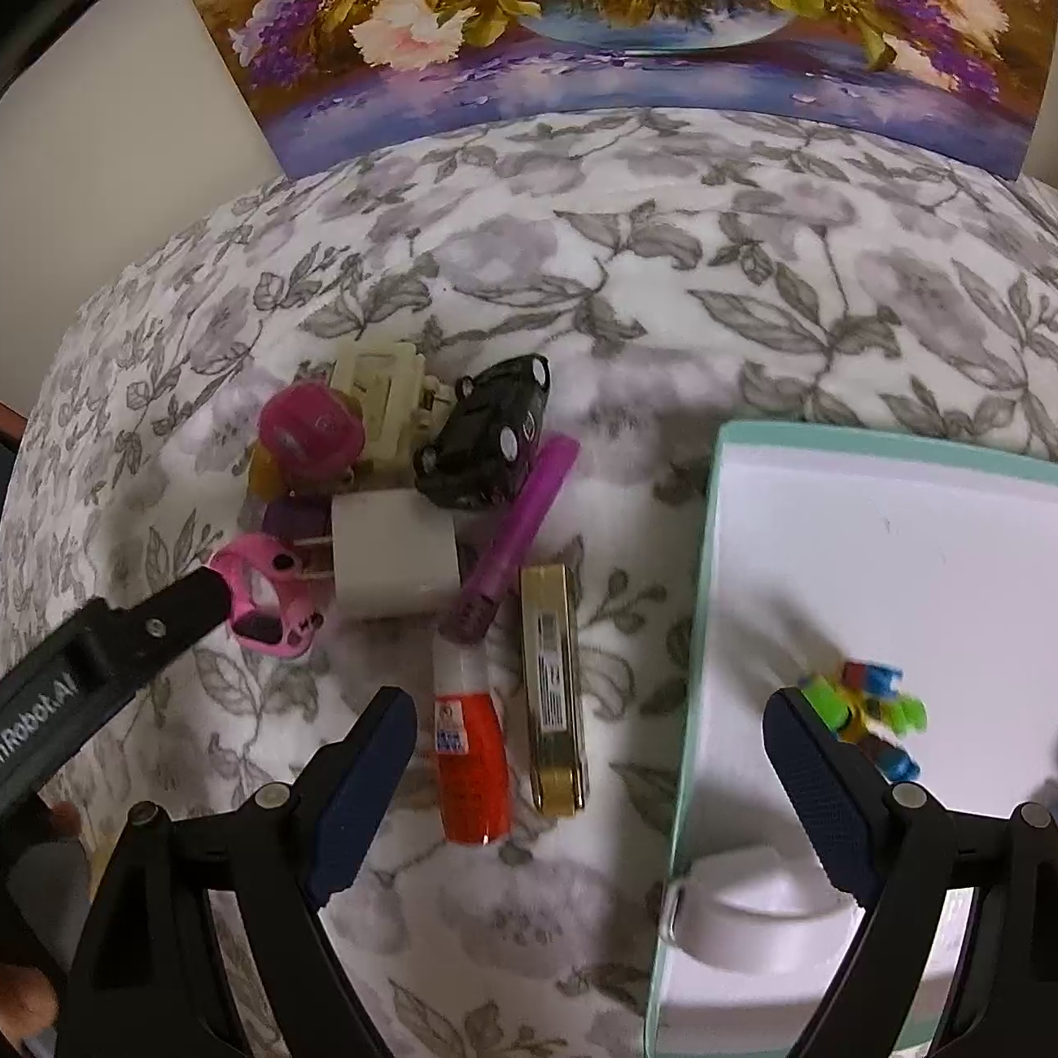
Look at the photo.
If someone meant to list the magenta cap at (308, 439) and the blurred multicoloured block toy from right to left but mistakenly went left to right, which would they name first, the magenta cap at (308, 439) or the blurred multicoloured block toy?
the magenta cap
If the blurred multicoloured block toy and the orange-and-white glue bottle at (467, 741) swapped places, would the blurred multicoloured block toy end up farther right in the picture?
no
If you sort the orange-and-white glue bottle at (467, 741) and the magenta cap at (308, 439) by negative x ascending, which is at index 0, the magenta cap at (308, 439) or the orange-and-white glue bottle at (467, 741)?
the orange-and-white glue bottle
